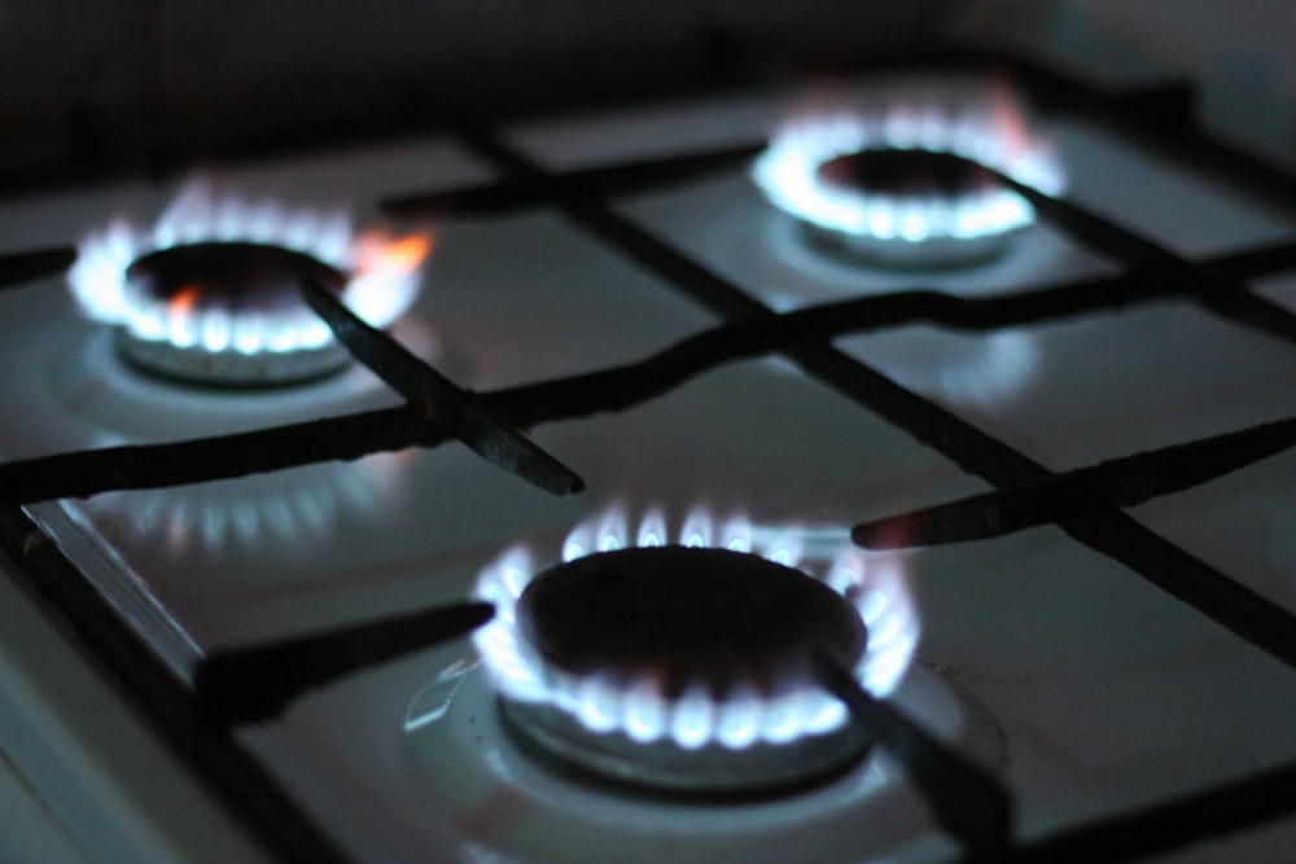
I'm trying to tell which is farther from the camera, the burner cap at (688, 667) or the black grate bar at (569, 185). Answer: the black grate bar
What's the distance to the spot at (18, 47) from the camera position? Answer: 34.5 inches
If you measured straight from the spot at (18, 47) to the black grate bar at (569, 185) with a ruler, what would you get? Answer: 7.2 inches
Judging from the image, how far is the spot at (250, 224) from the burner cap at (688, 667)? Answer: 11.1 inches
